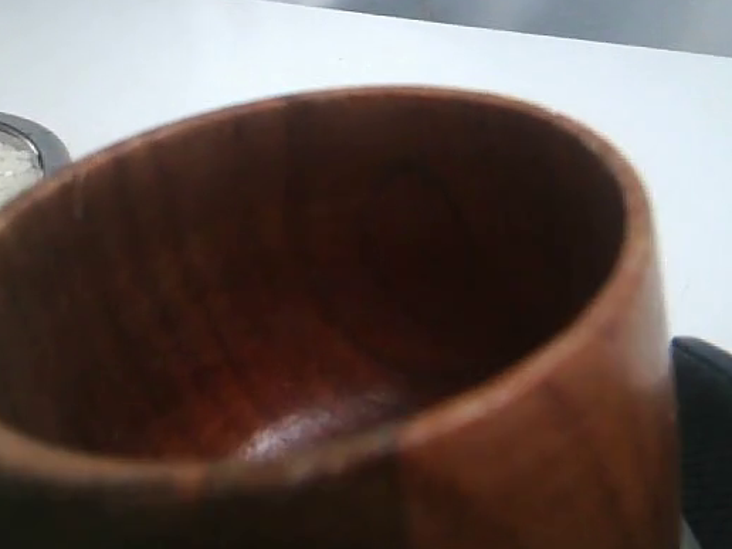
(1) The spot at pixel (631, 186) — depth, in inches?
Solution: 2.4
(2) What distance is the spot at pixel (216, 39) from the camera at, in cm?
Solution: 42.4
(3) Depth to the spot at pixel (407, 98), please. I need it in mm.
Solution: 84
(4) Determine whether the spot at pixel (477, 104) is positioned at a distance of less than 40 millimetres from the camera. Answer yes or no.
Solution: No
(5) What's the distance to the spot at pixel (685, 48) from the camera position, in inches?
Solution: 19.5
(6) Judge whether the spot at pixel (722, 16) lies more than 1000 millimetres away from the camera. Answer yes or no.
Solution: No
